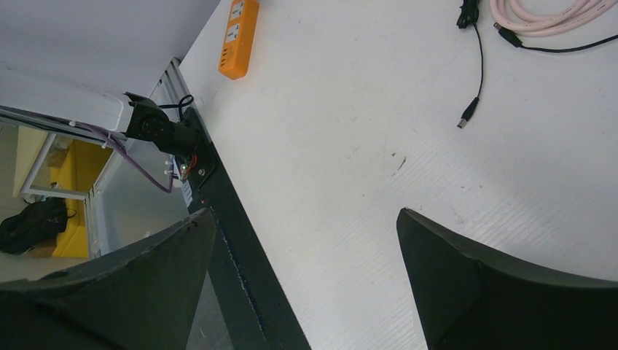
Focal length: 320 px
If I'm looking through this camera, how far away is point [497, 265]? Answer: 8.0 cm.
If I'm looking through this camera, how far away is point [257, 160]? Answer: 51.1 cm.
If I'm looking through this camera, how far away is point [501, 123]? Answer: 30.4 cm.
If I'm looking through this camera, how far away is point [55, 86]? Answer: 43.7 cm.
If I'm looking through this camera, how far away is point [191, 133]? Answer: 61.2 cm.
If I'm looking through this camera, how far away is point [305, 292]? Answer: 40.2 cm.
